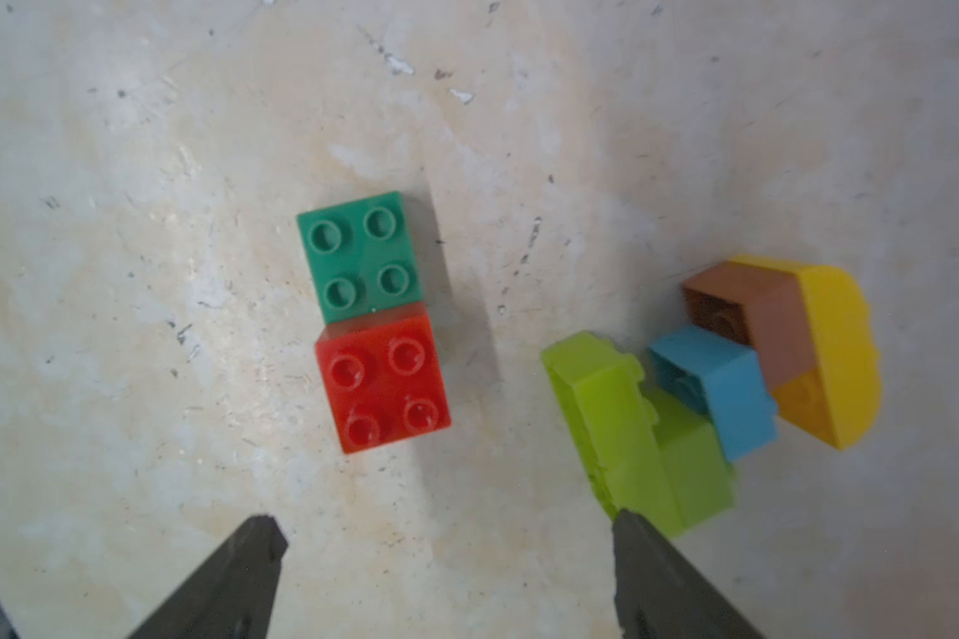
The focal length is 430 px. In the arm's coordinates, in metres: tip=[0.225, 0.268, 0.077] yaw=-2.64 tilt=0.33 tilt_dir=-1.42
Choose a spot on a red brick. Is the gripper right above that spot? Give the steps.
Red brick: pixel (383, 381)
Spot straight below the gripper: (430, 401)
Offset right in the image ≈ -0.016 m
Offset up in the image ≈ 0.023 m
Image right, in the arm's axes = (cos(yaw), sin(yaw)) = (cos(-2.64), sin(-2.64)) = (-0.877, -0.481)
Image up, in the arm's axes = (-sin(yaw), cos(yaw)) = (0.481, -0.877)
Move = offset right × image right + offset up × image up = -0.016 × (-0.877, -0.481) + 0.023 × (0.481, -0.877) = (0.025, -0.012) m
Target = tip + move = (0.225, 0.268) + (0.025, -0.012) = (0.250, 0.256) m
Distance to move = √(0.025² + (-0.012)²) = 0.028 m
Lined up (within 0.02 m)? 0.028 ≥ 0.02, so no
